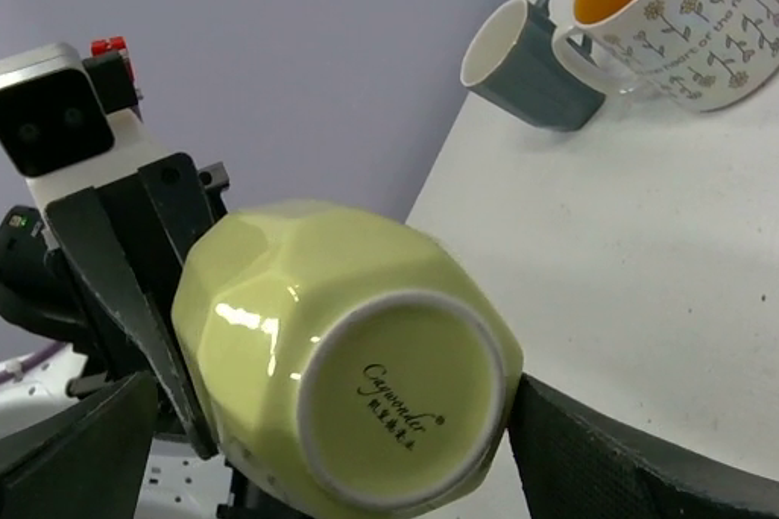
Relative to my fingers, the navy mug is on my right.
